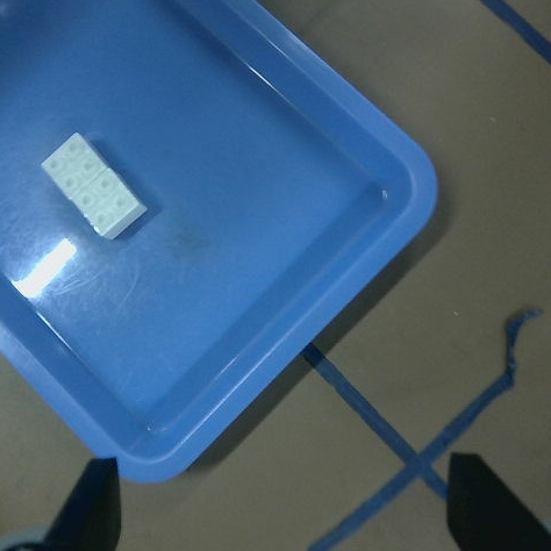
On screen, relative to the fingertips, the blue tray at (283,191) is higher.
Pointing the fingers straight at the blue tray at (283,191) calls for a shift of 0.6 inches to the right and 3.5 inches up.
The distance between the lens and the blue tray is 13.9 inches.
